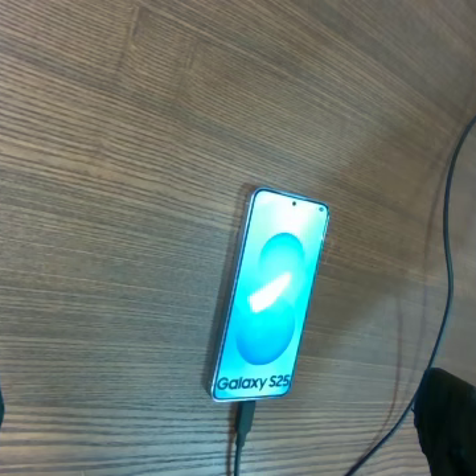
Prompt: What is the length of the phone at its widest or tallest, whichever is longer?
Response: about 14.4 centimetres

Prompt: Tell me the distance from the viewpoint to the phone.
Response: about 29.1 centimetres

